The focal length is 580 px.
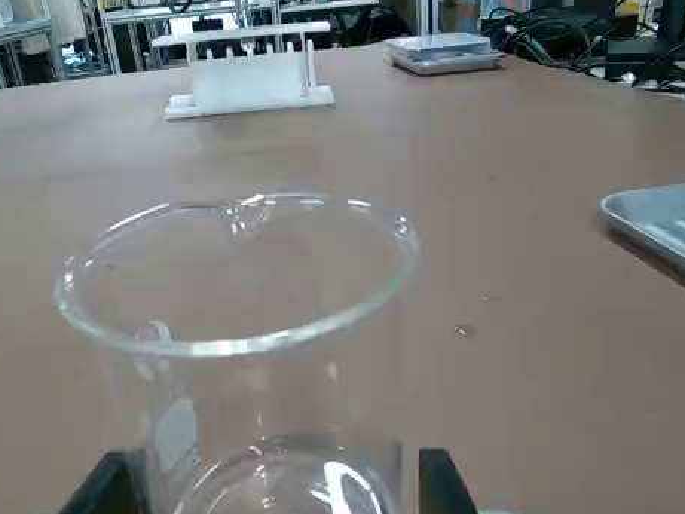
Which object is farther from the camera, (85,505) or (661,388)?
(661,388)

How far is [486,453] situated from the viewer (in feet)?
0.65

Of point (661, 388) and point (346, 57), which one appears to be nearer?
point (661, 388)

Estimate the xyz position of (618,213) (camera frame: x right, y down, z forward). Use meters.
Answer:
(0.167, -0.027, 0.356)

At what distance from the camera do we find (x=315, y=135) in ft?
2.02

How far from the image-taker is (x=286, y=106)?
75.6 cm

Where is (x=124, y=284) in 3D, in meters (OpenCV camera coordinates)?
(-0.052, 0.007, 0.134)

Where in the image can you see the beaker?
[245, 389]

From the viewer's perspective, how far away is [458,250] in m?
0.34

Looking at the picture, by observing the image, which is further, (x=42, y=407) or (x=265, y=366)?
(x=42, y=407)

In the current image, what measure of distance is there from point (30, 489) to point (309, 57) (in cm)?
68.0

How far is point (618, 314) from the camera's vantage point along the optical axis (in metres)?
0.27

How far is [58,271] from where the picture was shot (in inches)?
13.86

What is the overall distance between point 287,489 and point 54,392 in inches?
5.62

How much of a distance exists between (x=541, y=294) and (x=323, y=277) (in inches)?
6.82

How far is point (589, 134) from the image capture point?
543 mm

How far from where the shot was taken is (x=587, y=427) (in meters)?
0.21

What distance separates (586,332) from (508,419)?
0.07 m
